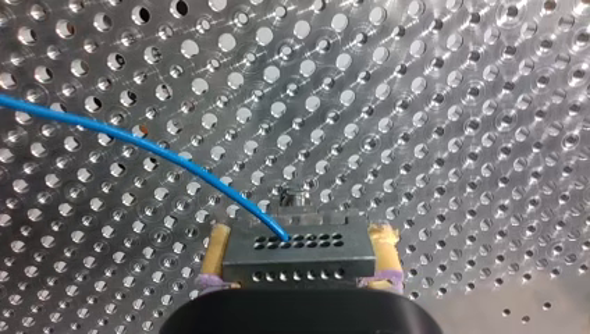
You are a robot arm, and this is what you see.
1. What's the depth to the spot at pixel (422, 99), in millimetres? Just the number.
242
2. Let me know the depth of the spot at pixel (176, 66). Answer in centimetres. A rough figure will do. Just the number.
23
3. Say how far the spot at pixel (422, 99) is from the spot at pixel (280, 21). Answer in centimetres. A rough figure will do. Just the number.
9
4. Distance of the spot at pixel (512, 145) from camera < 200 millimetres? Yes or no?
No.
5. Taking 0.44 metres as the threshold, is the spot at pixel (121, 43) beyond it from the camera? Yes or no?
No.
